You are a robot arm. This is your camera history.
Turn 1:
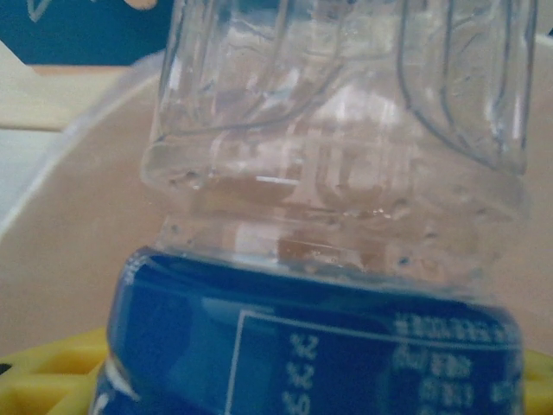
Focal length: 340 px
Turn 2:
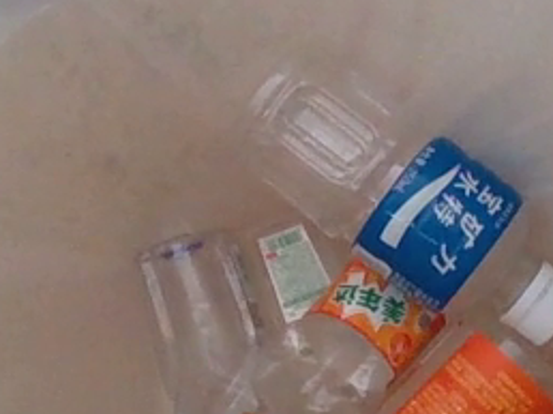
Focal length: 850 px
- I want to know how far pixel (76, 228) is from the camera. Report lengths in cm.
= 38.6
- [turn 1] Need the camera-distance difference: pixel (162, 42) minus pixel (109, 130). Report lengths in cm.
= 21.2
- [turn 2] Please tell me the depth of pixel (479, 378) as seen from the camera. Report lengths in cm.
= 34.5
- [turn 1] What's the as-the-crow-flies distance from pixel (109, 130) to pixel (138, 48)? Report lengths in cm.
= 27.4
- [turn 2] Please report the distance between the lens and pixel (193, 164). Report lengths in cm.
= 41.6
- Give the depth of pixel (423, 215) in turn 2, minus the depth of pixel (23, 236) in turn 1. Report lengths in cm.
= 21.0
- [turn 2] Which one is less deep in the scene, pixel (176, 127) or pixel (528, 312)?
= pixel (528, 312)
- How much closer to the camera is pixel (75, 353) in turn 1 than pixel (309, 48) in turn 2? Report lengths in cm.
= 30.0
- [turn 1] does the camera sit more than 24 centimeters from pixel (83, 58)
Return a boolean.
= True
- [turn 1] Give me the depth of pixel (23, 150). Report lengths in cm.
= 51.6
